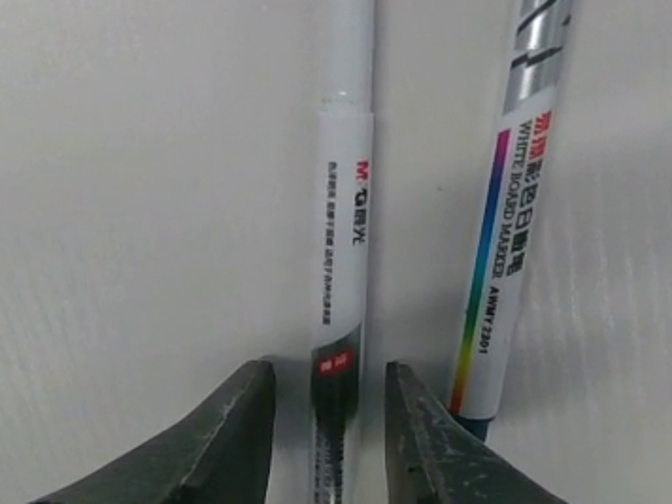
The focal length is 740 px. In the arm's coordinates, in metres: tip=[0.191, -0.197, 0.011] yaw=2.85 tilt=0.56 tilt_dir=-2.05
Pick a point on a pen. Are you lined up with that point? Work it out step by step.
Pen: pixel (531, 65)
Spot straight below the gripper: (363, 377)
Gap right in the image ≈ 0.029 m
Gap up in the image ≈ 0.061 m
Image right, in the arm's axes = (cos(yaw), sin(yaw)) = (cos(2.85), sin(2.85)) = (-0.958, 0.287)
Image up, in the arm's axes = (-sin(yaw), cos(yaw)) = (-0.287, -0.958)
Move = gap right · image right + gap up · image up = 0.029 · (-0.958, 0.287) + 0.061 · (-0.287, -0.958) = (-0.045, -0.050) m
Target = tip + move = (0.191, -0.197) + (-0.045, -0.050) = (0.146, -0.247) m
Length of the move = √((-0.045)² + (-0.050)²) = 0.067 m
Lined up (within 0.02 m)? 0.067 ≥ 0.02, so no
